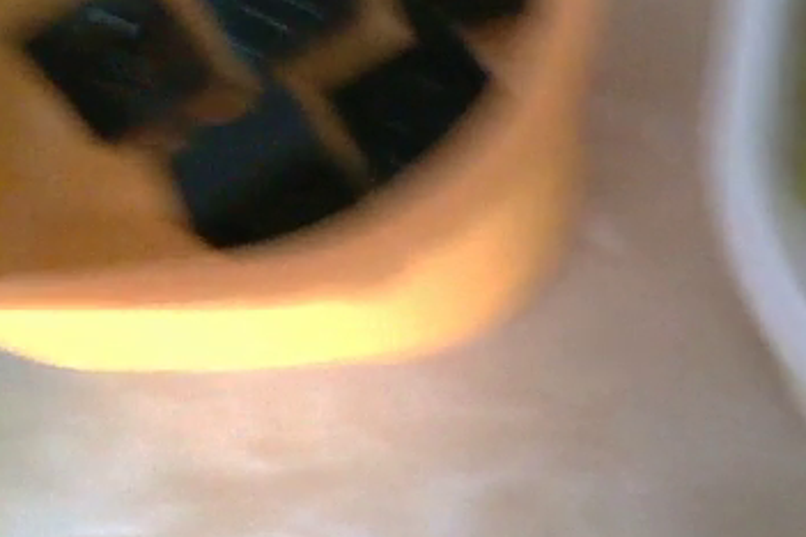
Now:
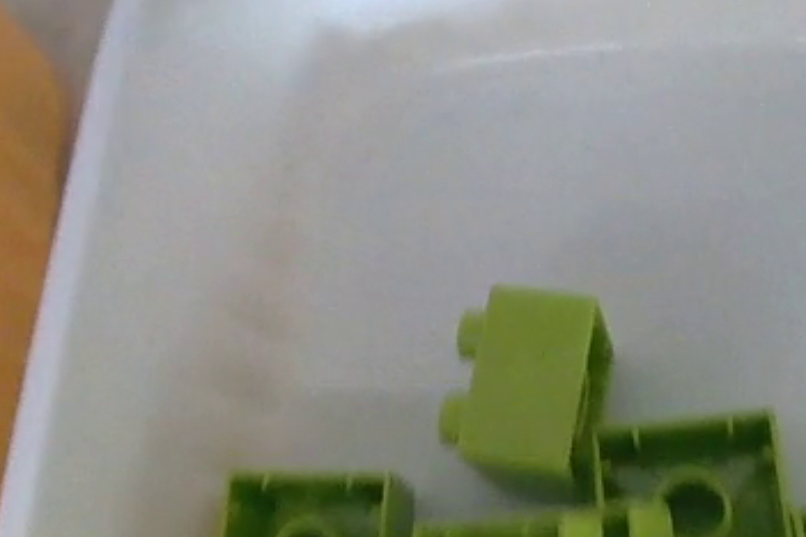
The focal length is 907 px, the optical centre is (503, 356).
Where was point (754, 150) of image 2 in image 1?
out of view
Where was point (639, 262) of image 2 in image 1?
out of view
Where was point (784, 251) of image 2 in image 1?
out of view
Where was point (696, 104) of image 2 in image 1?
out of view
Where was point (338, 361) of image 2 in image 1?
out of view
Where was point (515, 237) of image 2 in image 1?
out of view
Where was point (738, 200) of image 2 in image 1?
out of view
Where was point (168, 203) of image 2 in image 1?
out of view
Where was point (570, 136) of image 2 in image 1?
out of view
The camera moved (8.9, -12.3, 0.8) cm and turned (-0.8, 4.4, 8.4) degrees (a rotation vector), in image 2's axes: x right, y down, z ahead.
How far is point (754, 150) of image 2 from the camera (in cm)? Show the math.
Same point in image 1: out of view, so can't triangulate
Depth ≈ 19.0 cm
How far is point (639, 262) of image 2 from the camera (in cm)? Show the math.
Same point in image 1: out of view, so can't triangulate
Depth ≈ 18.8 cm
